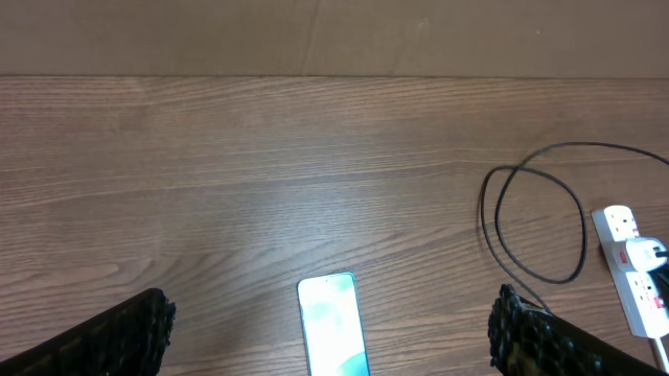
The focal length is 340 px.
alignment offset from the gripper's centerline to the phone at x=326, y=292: left by 0.012 m; down by 0.245 m
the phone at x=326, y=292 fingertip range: 0.362 m
